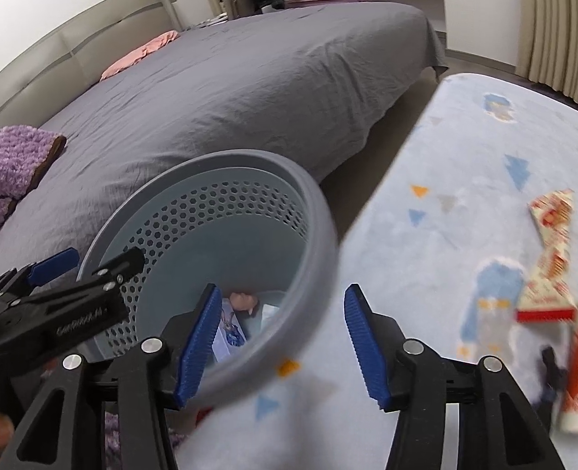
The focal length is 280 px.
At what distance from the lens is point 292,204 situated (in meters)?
0.274

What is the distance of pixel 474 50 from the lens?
125.8 cm

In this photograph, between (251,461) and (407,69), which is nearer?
(251,461)

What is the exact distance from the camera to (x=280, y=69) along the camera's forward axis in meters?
0.456

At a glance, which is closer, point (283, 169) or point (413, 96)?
point (283, 169)

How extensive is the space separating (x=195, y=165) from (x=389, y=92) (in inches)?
26.37

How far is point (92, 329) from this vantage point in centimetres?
10.8

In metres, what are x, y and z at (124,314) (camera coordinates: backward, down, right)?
(-0.121, 0.041, -0.083)

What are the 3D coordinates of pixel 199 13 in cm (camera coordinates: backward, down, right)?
(-198.8, -214.6, -86.3)

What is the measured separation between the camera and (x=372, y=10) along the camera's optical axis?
0.695 m

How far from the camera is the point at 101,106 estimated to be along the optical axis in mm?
737

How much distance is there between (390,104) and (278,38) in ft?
1.247

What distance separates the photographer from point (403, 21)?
25.85 inches

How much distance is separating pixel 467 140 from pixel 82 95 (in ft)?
7.338

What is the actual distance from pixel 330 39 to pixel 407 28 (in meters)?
0.395

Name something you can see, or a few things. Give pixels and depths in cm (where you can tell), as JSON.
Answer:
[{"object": "light-blue patterned cloth", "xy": [464, 172], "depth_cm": 22.1}, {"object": "red-and-white snack wrapper", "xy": [550, 254]}]

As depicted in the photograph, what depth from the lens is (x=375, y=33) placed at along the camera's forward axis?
583 millimetres

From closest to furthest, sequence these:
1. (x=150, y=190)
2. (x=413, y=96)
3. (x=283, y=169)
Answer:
(x=283, y=169), (x=150, y=190), (x=413, y=96)
